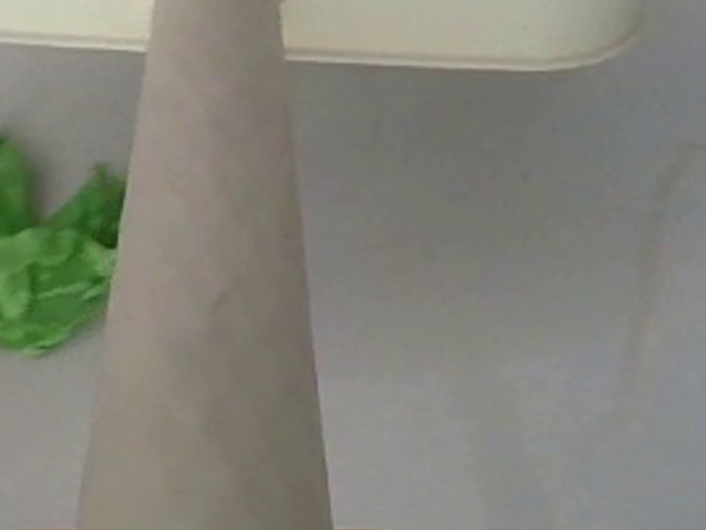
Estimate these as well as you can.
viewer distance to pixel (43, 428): 12 inches
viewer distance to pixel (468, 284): 11 inches
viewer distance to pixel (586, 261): 11 inches
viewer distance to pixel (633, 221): 11 inches
